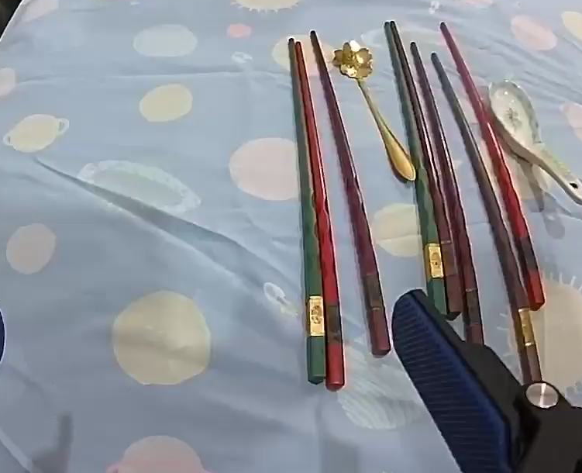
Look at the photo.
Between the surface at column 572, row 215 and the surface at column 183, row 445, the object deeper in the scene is the surface at column 572, row 215.
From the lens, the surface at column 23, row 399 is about 7.3 in away.
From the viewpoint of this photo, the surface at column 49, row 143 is 10.5 in away.
